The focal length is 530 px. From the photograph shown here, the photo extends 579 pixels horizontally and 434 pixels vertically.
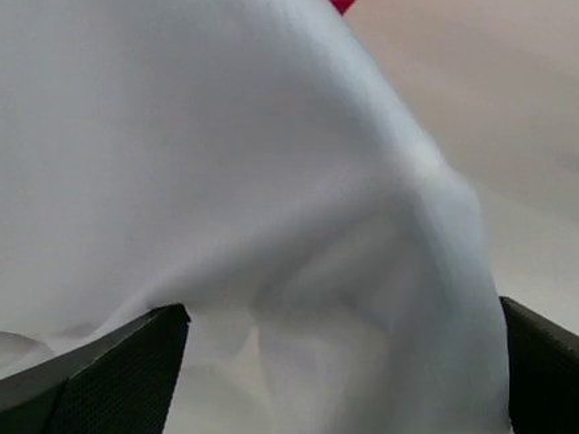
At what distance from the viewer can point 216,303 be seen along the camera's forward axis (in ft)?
0.471

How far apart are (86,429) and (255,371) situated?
0.916 feet

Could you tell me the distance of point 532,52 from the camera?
1.586ft

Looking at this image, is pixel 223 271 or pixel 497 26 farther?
pixel 497 26

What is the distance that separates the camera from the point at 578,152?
413 mm

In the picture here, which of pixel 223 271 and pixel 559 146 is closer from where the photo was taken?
pixel 223 271

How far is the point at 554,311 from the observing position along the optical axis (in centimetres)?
34.6

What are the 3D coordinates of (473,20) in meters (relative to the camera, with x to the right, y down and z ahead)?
(0.186, -0.198, 0.523)

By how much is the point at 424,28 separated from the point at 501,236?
9.90 inches

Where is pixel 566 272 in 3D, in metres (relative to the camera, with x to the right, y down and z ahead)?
(0.201, 0.040, 0.360)

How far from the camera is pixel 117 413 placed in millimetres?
110

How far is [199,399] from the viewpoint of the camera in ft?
1.198

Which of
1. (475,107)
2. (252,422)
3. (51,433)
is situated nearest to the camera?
(51,433)

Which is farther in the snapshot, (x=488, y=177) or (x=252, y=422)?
(x=488, y=177)

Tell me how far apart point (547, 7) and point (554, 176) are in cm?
21.3

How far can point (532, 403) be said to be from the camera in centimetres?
11.4

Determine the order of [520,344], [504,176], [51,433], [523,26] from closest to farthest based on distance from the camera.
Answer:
[51,433]
[520,344]
[504,176]
[523,26]

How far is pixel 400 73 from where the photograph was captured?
50.3 centimetres

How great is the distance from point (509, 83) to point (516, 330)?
402mm

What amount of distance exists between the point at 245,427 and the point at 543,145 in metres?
0.325

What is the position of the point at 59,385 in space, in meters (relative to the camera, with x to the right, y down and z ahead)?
(-0.039, 0.029, 0.091)

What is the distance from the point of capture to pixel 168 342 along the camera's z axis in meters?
0.141
